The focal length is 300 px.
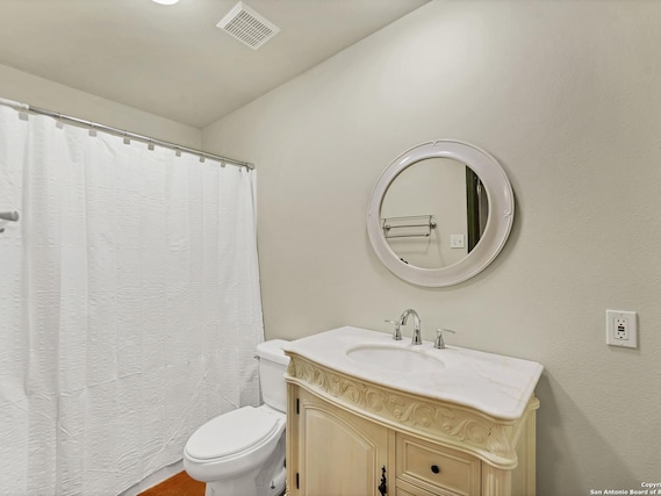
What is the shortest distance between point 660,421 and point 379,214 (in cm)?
120

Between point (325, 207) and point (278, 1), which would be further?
point (325, 207)

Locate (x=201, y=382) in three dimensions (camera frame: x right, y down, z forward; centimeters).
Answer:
(-83, 87, 191)

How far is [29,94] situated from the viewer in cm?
184

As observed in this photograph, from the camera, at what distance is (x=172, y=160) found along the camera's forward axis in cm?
183

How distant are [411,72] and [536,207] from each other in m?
0.85

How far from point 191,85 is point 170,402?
6.75 ft

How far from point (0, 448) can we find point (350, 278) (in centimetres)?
172

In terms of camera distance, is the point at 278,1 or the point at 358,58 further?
the point at 358,58

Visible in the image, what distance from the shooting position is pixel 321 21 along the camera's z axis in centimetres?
153

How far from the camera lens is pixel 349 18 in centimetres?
152

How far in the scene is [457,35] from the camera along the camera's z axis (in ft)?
4.48

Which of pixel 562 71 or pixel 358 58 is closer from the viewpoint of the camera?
pixel 562 71

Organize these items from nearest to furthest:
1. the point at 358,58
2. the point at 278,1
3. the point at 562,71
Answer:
the point at 562,71, the point at 278,1, the point at 358,58

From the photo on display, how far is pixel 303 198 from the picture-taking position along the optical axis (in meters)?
1.94

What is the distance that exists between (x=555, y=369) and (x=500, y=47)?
1278 millimetres

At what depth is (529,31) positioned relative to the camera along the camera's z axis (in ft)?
3.96

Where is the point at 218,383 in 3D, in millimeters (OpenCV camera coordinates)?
(-746, 904, 1984)

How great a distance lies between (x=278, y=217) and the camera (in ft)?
6.91

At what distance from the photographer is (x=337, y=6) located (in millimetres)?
1447

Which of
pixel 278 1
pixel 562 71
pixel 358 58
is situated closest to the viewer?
pixel 562 71

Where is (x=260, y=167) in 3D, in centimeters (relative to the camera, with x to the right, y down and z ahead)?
(-52, -59, 222)

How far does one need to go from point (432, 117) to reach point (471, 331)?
973mm
